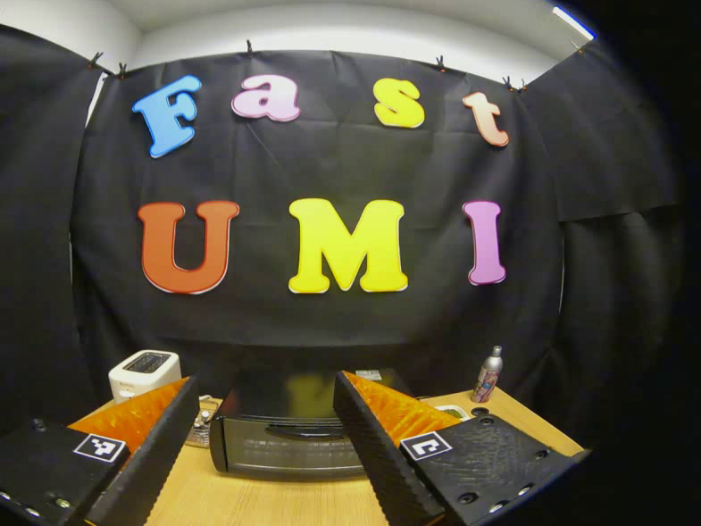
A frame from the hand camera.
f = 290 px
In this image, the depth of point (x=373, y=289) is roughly 32.6 inches.
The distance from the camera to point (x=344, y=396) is 5.1 inches.
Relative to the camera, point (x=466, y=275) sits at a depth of 34.4 inches.
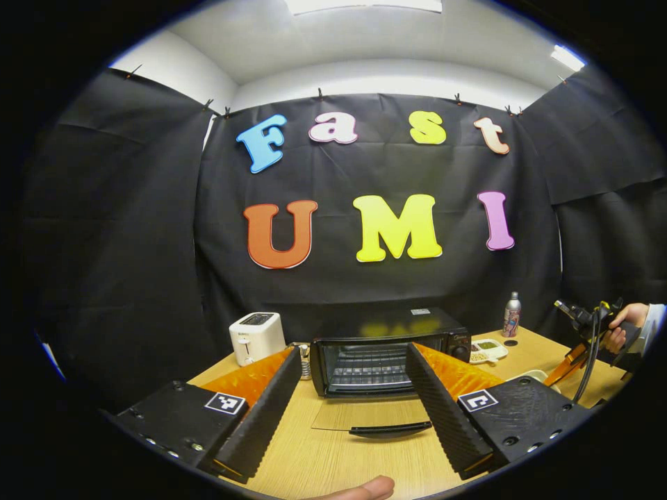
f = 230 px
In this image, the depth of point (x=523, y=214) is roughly 29.8 inches.
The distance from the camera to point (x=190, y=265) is 31.0 inches.
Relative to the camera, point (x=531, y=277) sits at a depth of 28.8 inches.
